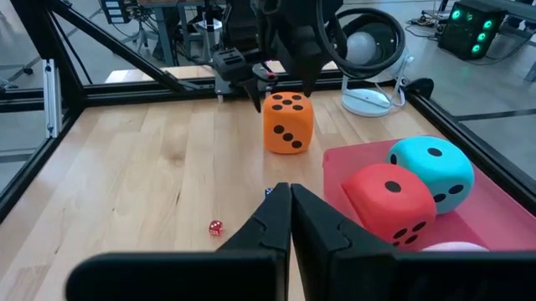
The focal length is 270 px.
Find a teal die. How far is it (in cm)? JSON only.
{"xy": [434, 170], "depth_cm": 31.7}
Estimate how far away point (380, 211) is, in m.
0.287
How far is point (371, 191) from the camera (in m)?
0.298
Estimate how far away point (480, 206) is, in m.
0.379
